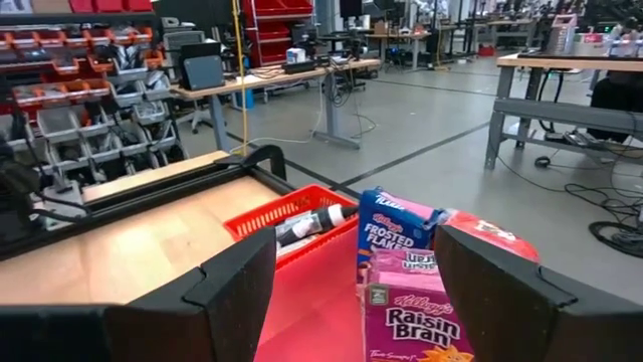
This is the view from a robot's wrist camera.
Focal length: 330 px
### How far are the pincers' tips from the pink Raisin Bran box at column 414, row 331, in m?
0.141 m.

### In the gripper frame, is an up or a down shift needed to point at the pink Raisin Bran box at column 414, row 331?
Down.

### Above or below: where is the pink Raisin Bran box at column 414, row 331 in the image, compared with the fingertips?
Below.

